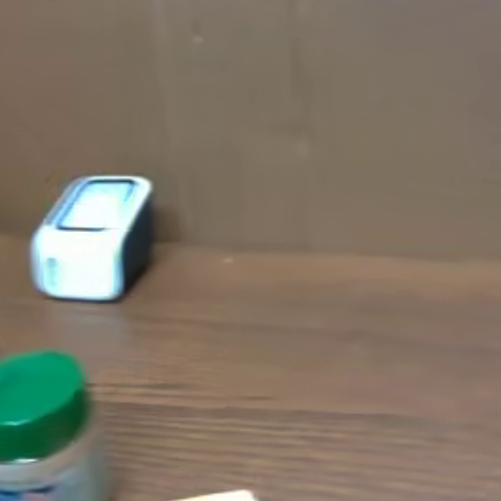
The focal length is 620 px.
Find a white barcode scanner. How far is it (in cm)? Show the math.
Pixel: (93, 241)
Edges: (33, 239), (152, 239)
Size in pixels = 152 - 33 = 119 px
Physical size ~ 11.7 cm
Depth = focal length * physical size / size in pixels = 620 * 11.7 / 119 = 61.0 cm
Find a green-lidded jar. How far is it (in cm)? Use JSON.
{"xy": [29, 414], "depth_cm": 30.0}
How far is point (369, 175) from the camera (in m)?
0.598
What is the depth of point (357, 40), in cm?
55.1
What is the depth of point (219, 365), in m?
0.473
